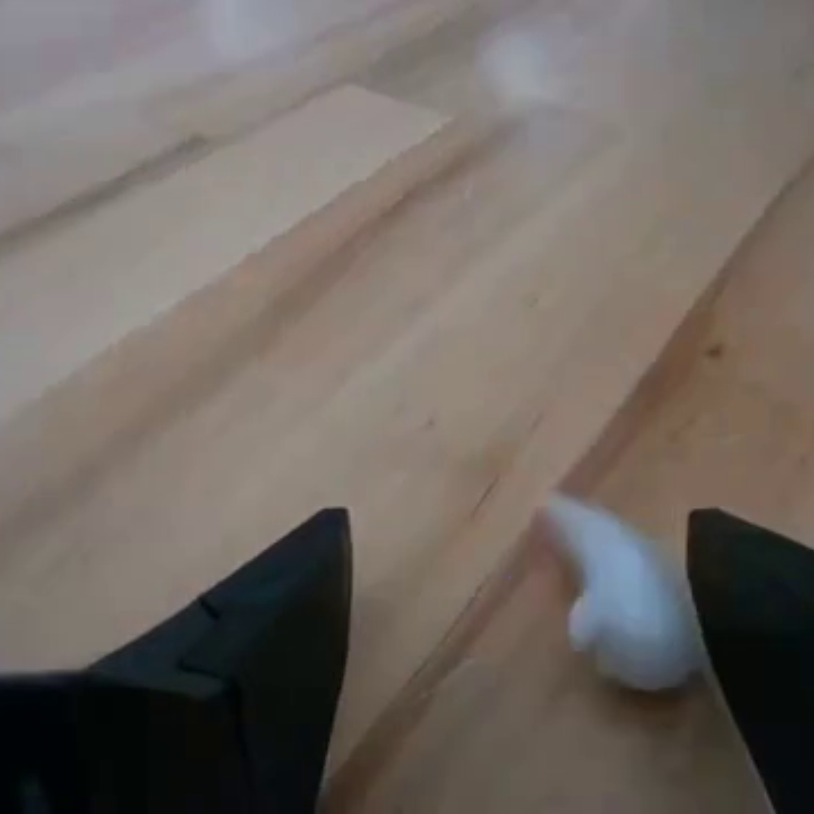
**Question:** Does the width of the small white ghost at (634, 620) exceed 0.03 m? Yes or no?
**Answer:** No.

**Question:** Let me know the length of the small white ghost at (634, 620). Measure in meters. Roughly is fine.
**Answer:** Approx. 0.03 m.

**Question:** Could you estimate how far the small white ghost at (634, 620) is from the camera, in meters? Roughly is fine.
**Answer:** Approx. 0.11 m.

